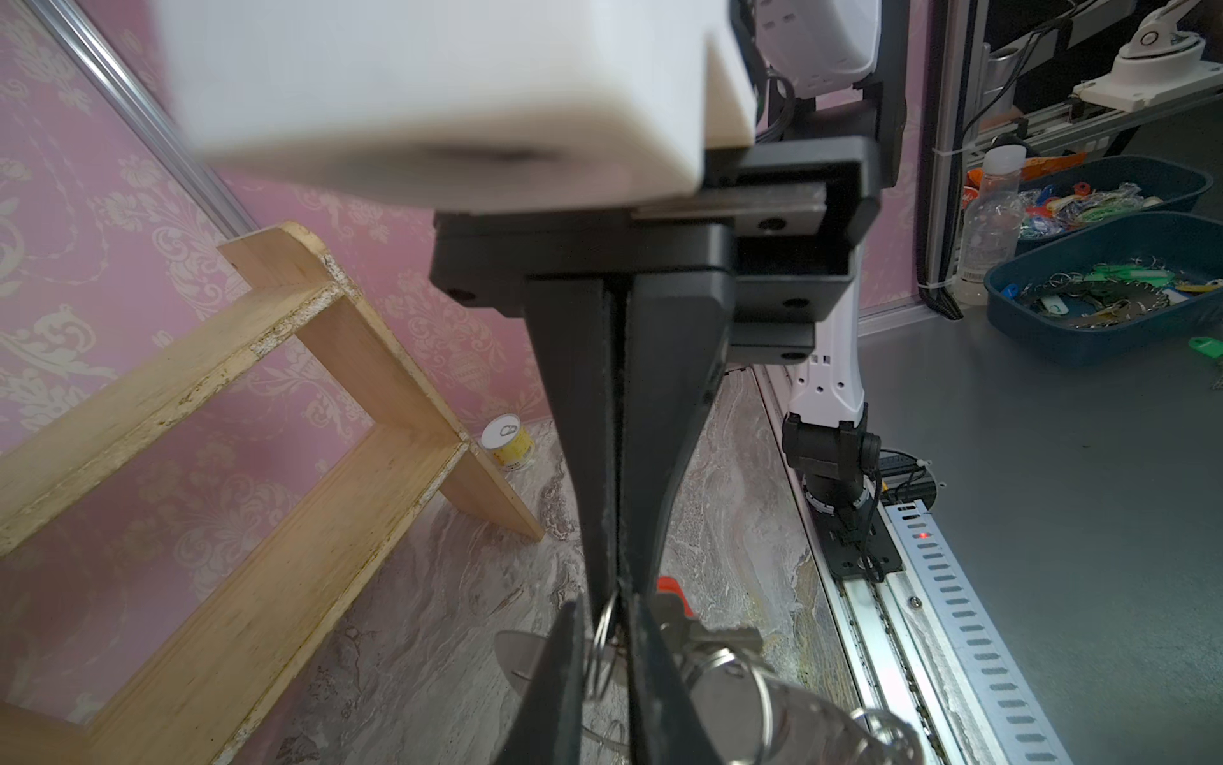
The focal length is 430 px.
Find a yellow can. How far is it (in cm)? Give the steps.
Pixel: (507, 439)
Opposite edges: (491, 422), (530, 461)
Apparent size = sqrt((530 - 491)^2 + (461 - 422)^2) = 55 px
Physical size: about 9.7 cm
Depth = focal length * physical size / apparent size = 430 * 9.7 / 55 = 75.8 cm
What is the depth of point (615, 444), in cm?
9.7
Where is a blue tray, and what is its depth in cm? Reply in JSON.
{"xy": [1034, 330], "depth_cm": 53.8}
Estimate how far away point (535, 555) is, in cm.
62.5
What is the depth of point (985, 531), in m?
0.444
